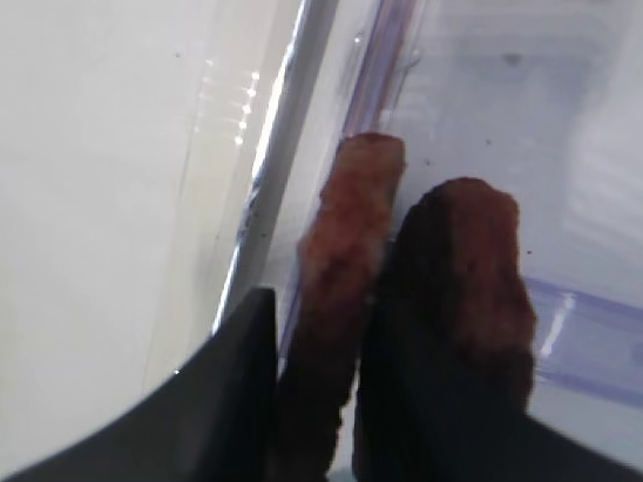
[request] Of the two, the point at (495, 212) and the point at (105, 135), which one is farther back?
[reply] The point at (105, 135) is more distant.
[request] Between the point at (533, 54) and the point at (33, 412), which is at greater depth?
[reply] I think the point at (33, 412).
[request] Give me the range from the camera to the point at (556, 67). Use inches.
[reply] That's 7.0 inches.
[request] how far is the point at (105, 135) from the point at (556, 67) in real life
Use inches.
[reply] That's roughly 5.7 inches.
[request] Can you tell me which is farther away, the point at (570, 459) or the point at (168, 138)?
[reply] The point at (168, 138) lies farther out.
